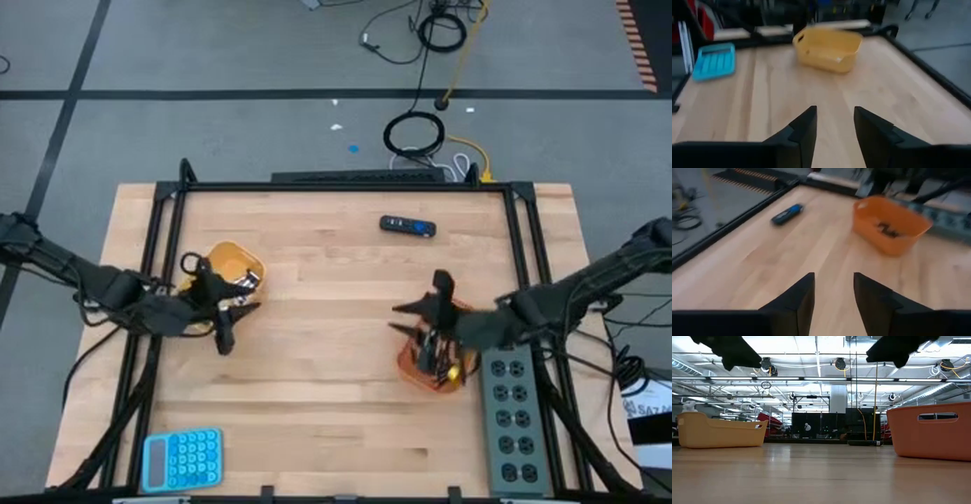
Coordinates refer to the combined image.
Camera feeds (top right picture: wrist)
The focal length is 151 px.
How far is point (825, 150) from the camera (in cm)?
29.0
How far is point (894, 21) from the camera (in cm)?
304.0
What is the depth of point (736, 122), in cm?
32.4
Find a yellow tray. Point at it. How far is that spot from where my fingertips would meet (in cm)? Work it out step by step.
Where the fingertips would meet: pixel (837, 110), depth: about 10.9 cm
Yellow tray: pixel (828, 46), depth: about 54.3 cm
Ahead = object depth - fingertip depth = 54.3 - 10.9 = 43.4 cm
Right of the fingertips: about 1.2 cm
Down from the fingertips: about -15.6 cm
Distance = sqrt(ahead^2 + right^2 + down^2) = sqrt(43.4^2 + 1.2^2 + (-15.6)^2) = 46.1 cm
